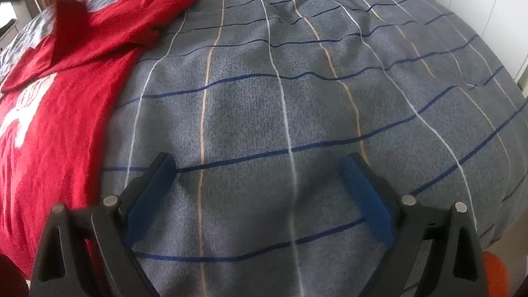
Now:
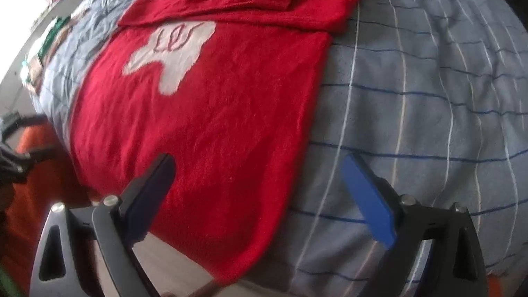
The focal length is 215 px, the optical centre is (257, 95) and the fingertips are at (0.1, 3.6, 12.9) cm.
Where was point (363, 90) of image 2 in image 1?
[155, 99]
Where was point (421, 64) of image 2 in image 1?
[234, 50]
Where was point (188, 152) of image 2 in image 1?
[30, 197]
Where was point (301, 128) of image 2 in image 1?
[91, 155]
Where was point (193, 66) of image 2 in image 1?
[33, 117]
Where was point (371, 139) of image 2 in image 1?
[169, 152]
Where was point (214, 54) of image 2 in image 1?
[47, 101]
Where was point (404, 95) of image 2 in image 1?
[205, 89]
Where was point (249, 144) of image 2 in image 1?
[59, 179]
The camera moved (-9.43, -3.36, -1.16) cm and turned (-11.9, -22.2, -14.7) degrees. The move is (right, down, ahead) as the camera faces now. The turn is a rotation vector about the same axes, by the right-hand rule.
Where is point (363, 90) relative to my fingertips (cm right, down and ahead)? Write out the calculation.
In image 1: (155, 99)
Lens distortion: too large to triangulate
Depth ≈ 15.8 cm
Right of the camera ≈ 8.5 cm
Down from the camera ≈ -0.4 cm
From the fingertips = (right, down, depth) - fingertips = (8.5, -0.4, 15.8) - (0.1, 3.6, 12.9) = (8.4, -4.0, 2.9) cm
Between the fingers? no
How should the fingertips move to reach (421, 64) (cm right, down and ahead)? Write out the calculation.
In image 1: (234, 50)
Lens distortion: too large to triangulate
Depth ≈ 15.6 cm
Right of the camera ≈ 15.3 cm
Down from the camera ≈ -2.9 cm
From the fingertips = (right, down, depth) - fingertips = (15.3, -2.9, 15.6) - (0.1, 3.6, 12.9) = (15.2, -6.5, 2.7) cm
Between the fingers? no
